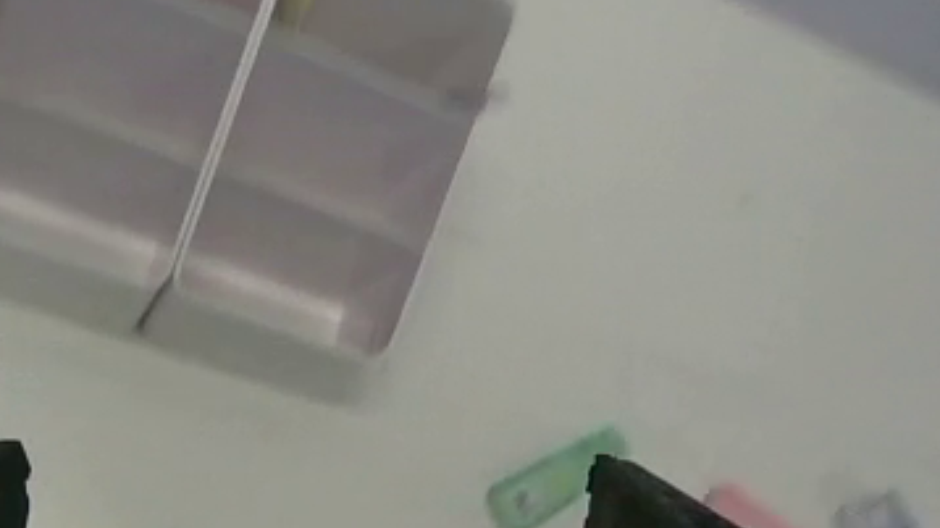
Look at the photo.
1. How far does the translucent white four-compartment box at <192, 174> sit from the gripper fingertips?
Approximately 27.2 centimeters
